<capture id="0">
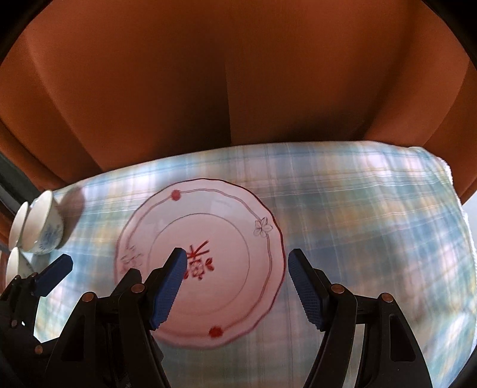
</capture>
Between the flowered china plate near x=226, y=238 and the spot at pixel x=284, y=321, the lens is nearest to the spot at pixel x=284, y=321.
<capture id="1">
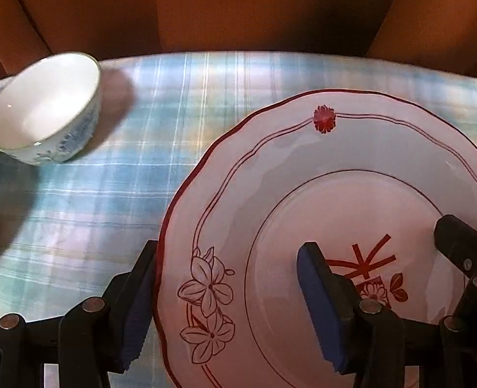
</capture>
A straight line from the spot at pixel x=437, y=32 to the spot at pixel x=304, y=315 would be 37.7 cm long.
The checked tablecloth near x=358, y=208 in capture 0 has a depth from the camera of 20.3 cm.
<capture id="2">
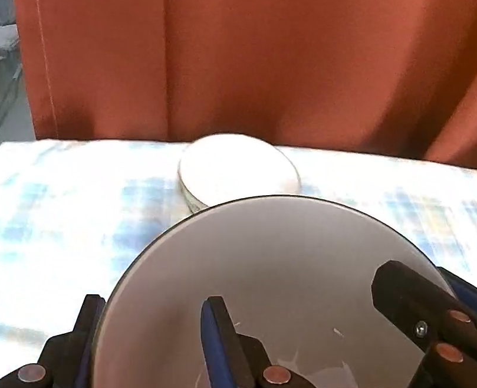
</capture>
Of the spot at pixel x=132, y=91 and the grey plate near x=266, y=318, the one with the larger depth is the spot at pixel x=132, y=91.
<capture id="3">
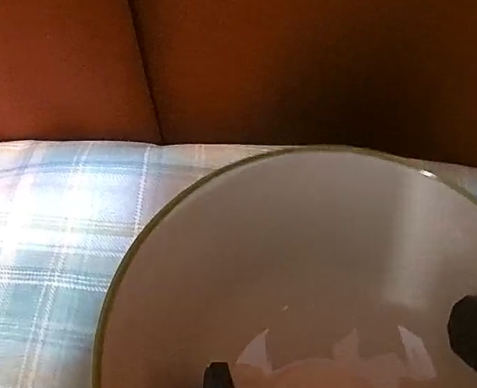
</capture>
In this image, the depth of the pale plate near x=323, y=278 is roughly 14.4 cm.
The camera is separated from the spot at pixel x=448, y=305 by 12.8 cm.
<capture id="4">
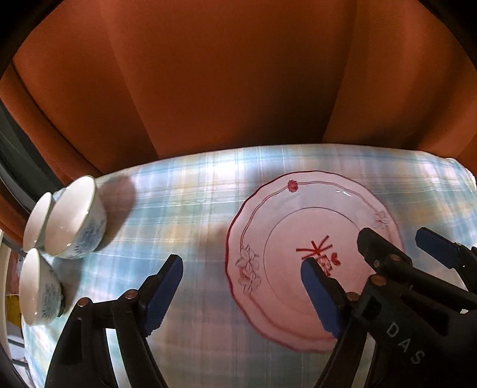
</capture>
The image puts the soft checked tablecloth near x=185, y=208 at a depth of 21.8 cm.
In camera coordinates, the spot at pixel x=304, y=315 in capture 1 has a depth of 11.5 cm.
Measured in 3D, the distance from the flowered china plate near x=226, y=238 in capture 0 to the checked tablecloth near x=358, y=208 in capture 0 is 17.2 cm.
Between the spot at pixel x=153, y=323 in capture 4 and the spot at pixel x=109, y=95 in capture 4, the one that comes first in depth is the spot at pixel x=153, y=323 in capture 4.
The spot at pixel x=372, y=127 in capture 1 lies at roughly 12.8 cm from the camera.
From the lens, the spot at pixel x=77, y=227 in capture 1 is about 23.0 cm away.
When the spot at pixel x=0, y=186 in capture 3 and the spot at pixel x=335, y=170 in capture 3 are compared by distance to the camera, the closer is the spot at pixel x=335, y=170 in capture 3.
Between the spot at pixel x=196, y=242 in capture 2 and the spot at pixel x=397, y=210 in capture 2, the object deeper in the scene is the spot at pixel x=397, y=210 in capture 2.
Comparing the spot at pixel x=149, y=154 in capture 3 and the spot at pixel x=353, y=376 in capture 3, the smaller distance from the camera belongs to the spot at pixel x=353, y=376 in capture 3.
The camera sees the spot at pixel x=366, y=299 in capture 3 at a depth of 14.4 cm.
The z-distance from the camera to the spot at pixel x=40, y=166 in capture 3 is 19.9 cm.
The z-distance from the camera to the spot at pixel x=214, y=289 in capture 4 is 16.5 cm.
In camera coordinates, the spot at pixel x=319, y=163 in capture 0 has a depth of 23.9 cm.
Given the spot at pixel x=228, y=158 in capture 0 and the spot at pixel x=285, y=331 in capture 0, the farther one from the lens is the spot at pixel x=228, y=158 in capture 0.
